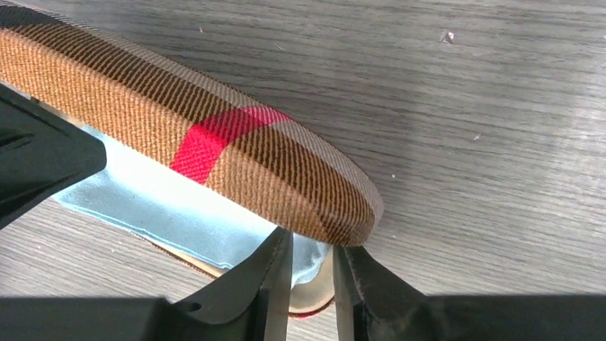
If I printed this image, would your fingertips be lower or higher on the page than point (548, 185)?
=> The fingertips are lower in the image.
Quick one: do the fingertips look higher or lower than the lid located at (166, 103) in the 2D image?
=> The fingertips are lower in the 2D image.
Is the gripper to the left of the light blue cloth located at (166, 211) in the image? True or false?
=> False
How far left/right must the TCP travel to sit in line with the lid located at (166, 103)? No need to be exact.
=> Probably 3 centimeters left.
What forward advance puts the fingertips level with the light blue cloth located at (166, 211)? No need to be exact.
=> About 2 centimeters along the axis.
